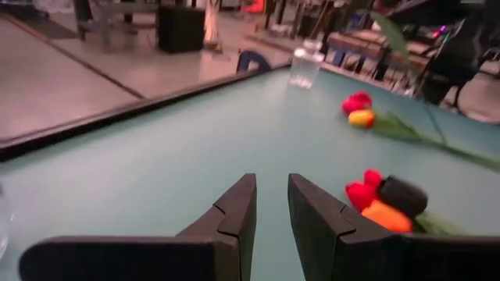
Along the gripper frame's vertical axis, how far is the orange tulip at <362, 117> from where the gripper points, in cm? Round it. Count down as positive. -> 6
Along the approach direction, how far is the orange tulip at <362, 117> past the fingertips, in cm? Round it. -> 37
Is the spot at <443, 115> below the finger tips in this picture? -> no
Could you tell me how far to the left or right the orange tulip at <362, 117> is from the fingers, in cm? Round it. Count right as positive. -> 20
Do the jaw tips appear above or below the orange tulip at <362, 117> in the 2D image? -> below
